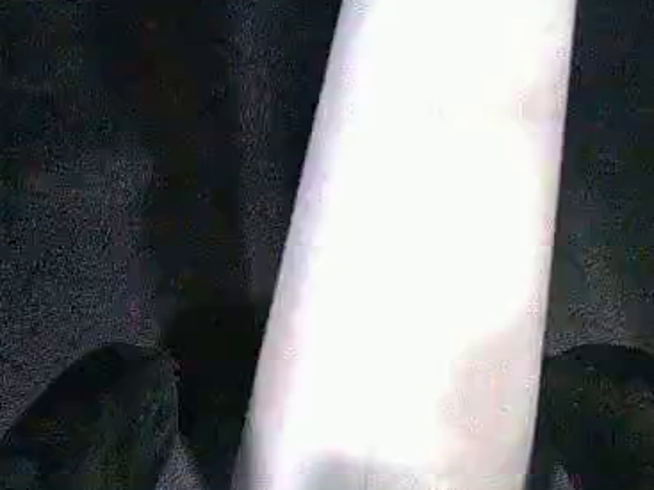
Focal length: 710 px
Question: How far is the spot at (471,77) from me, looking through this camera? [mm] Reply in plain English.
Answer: The spot at (471,77) sits 100 mm from the camera.

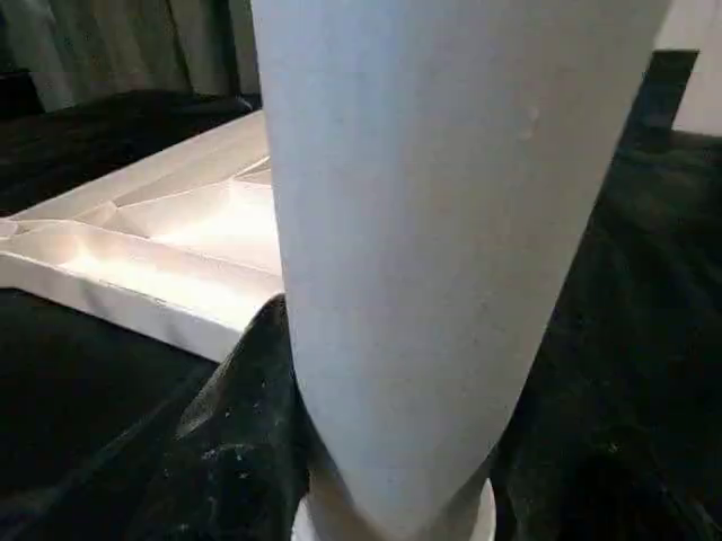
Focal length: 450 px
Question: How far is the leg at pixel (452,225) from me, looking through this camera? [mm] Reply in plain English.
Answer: The leg at pixel (452,225) sits 48 mm from the camera.

